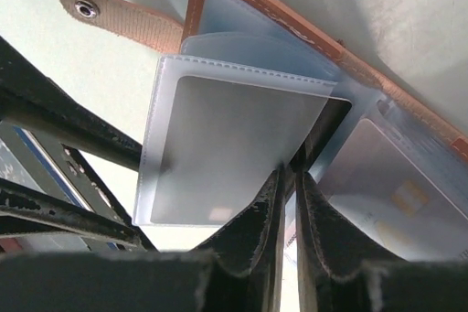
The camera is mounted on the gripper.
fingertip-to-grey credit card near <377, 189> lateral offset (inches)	1.1 to the right
